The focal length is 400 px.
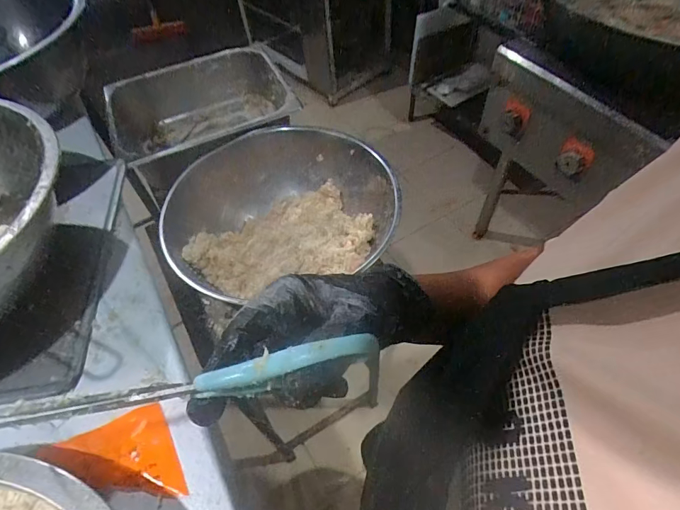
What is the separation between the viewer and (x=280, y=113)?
67.8cm

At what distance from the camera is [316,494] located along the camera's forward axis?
109.1cm

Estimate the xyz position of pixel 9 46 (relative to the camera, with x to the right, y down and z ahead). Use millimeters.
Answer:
(-569, -359, 696)

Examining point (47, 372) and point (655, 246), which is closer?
point (655, 246)

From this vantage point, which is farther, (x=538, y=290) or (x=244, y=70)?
(x=244, y=70)

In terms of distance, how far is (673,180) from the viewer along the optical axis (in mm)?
214

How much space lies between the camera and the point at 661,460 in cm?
15.0

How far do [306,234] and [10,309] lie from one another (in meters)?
0.33

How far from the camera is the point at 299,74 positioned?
2.03 metres

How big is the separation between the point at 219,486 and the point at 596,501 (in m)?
0.28

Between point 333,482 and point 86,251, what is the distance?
3.104 ft

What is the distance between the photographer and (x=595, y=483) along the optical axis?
0.532 ft

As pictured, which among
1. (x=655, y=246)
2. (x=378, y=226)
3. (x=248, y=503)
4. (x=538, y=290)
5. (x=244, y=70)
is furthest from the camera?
(x=248, y=503)

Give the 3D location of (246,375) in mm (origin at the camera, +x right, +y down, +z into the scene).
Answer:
(-48, 62, 209)

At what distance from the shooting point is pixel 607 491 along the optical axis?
0.16m

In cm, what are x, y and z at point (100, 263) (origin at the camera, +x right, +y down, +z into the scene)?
(-26.9, 0.9, 45.4)

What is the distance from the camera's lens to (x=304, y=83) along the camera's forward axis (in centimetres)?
211.0

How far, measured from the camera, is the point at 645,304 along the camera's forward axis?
0.18 meters

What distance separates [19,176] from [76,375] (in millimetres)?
259

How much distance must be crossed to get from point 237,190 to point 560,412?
54.8 centimetres

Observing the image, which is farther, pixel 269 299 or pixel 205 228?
pixel 205 228

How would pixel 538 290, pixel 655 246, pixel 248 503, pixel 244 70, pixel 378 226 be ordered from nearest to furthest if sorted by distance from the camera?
pixel 655 246 < pixel 538 290 < pixel 378 226 < pixel 244 70 < pixel 248 503

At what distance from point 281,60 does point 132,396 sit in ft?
7.24
